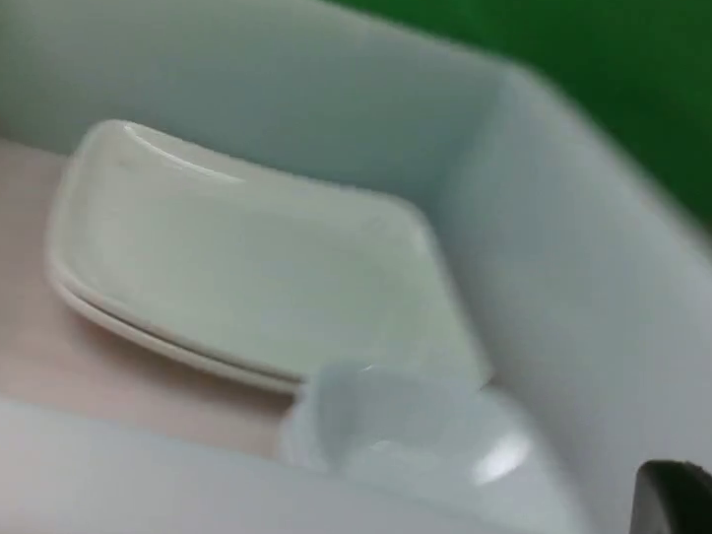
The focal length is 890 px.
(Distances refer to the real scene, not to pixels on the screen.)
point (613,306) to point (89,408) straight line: 23.3 cm.
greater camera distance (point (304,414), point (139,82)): Point (139,82).
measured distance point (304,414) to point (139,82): 31.7 cm.
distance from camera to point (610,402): 38.0 cm.
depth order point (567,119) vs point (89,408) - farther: Point (567,119).
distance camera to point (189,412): 38.9 cm.
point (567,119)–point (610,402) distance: 18.4 cm.
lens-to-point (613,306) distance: 40.2 cm.
